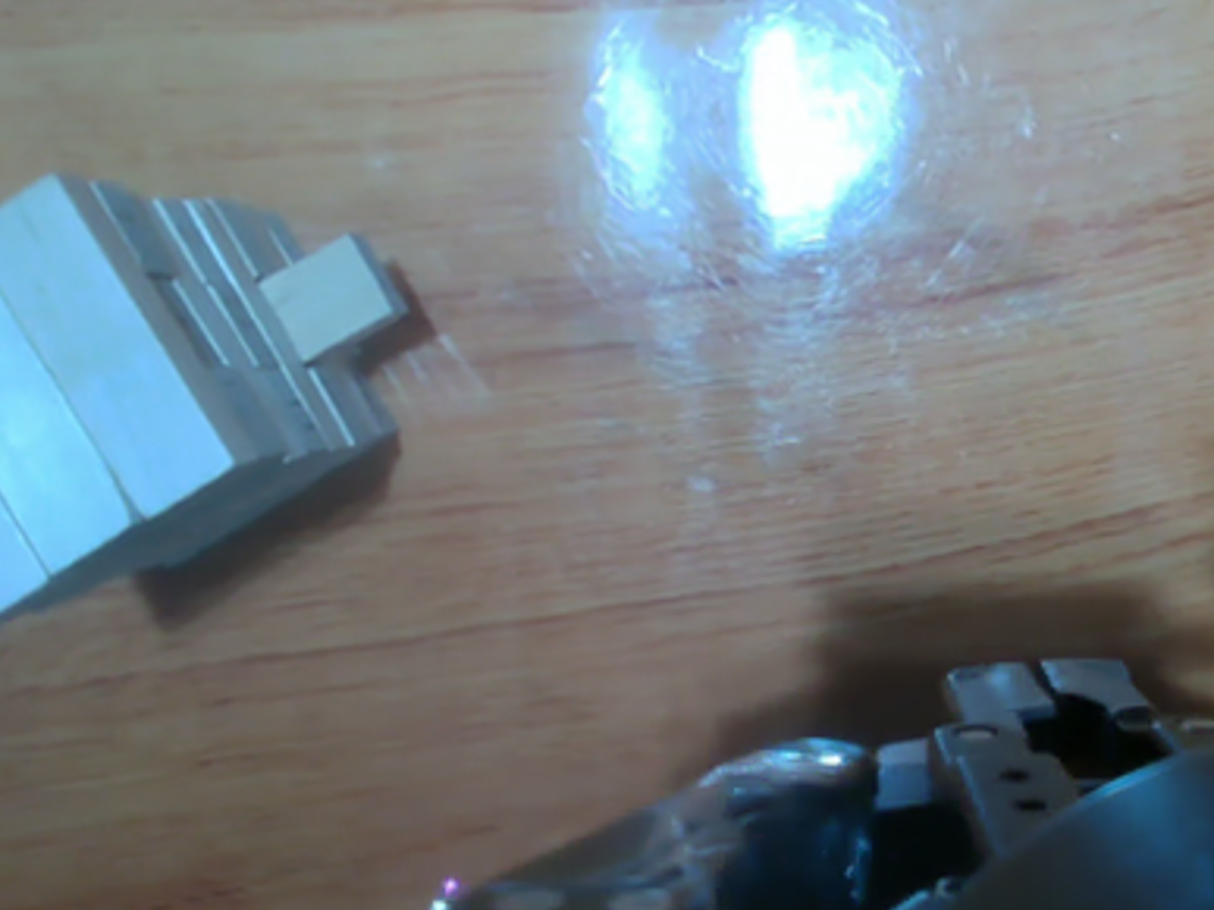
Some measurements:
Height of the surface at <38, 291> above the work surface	12 cm
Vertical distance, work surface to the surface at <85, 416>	12 cm
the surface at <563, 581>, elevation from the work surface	0 cm
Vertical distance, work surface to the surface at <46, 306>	12 cm
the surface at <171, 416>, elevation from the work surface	12 cm
